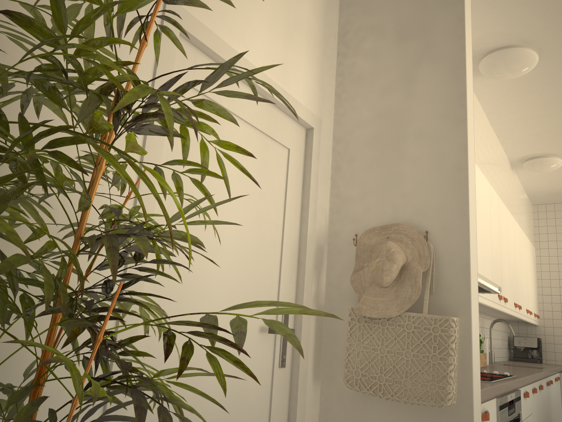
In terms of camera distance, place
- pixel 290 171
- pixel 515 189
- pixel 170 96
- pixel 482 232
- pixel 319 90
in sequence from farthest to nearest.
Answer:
pixel 515 189 → pixel 482 232 → pixel 319 90 → pixel 290 171 → pixel 170 96

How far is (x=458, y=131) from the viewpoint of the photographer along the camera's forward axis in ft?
6.47

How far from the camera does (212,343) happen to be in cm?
71

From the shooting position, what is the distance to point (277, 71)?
76.1 inches

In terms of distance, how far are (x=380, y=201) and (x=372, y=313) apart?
19.3 inches

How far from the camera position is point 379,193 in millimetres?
2098

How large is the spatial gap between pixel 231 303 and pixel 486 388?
1.15 m

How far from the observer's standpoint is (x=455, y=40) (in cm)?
208

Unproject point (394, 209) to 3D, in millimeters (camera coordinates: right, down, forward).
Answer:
(478, 9, 2041)

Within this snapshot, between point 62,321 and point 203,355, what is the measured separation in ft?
3.27

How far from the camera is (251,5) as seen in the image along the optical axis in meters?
1.81

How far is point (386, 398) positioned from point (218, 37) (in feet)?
4.67

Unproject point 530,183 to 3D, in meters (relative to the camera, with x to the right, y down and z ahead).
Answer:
(2.82, -0.27, 5.50)

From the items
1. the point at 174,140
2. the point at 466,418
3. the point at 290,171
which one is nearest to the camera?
the point at 174,140

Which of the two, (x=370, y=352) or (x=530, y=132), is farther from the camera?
(x=530, y=132)

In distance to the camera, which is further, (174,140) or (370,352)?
(370,352)

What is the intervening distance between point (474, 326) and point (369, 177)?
74cm

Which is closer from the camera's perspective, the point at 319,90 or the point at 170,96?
the point at 170,96

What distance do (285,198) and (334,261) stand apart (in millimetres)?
385

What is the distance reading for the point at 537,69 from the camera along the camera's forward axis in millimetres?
3241

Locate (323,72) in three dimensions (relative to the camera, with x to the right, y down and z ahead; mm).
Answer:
(198, -630, 2271)

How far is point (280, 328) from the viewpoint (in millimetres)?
704

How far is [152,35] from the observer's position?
54.5 inches
